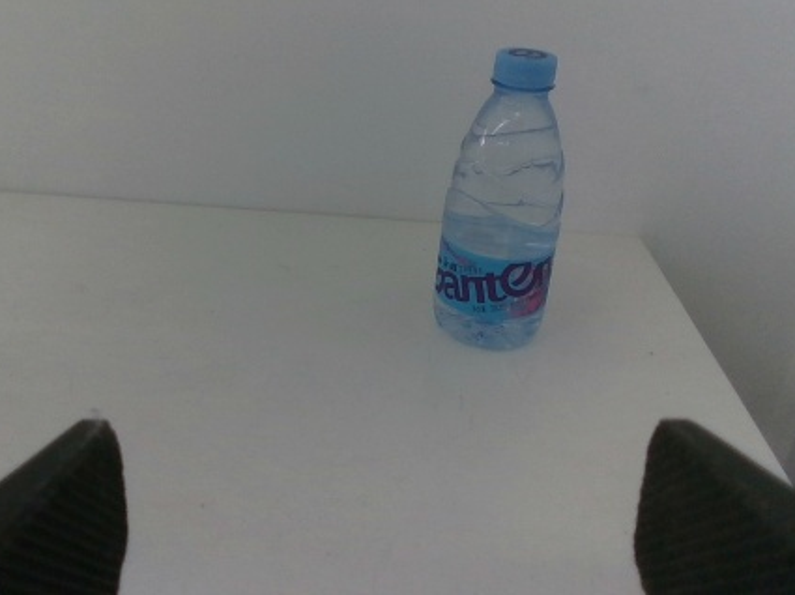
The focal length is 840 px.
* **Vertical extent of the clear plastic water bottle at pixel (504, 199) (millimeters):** 167
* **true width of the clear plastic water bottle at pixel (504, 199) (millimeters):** 60
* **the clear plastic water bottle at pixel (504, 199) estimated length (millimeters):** 167
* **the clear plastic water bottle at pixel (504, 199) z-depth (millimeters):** 445
